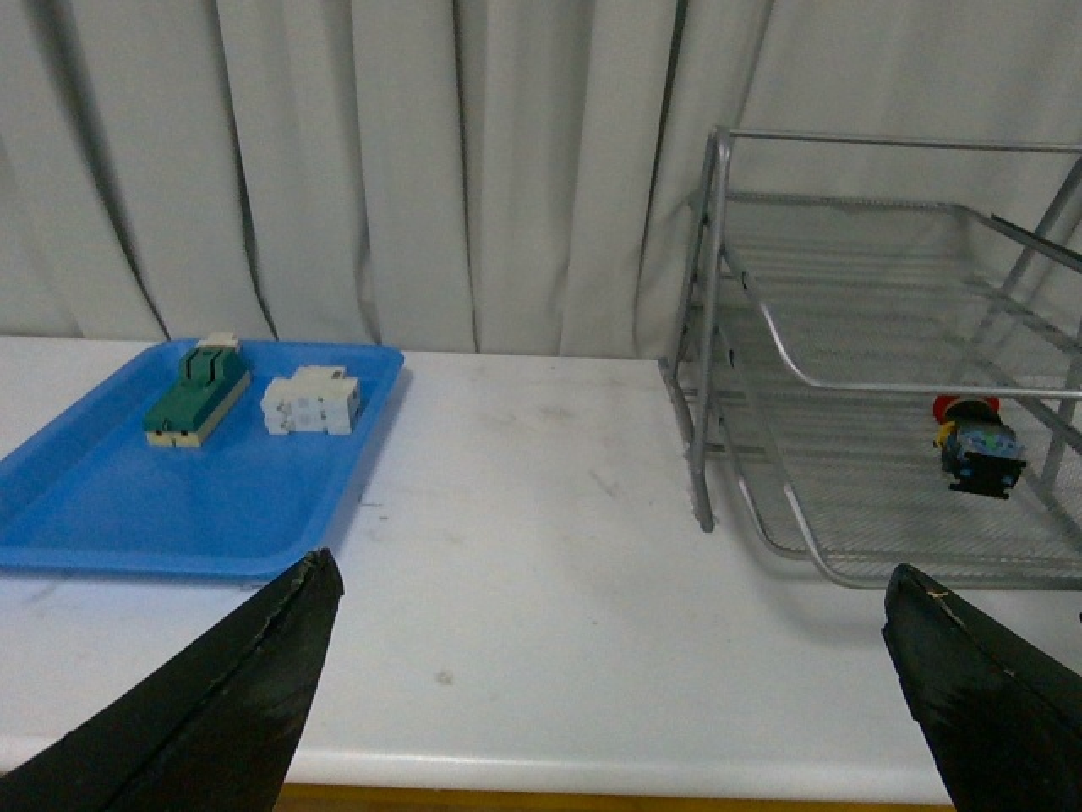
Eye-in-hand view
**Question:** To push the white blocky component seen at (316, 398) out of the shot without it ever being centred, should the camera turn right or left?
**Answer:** Right

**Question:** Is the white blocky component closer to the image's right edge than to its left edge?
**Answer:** No

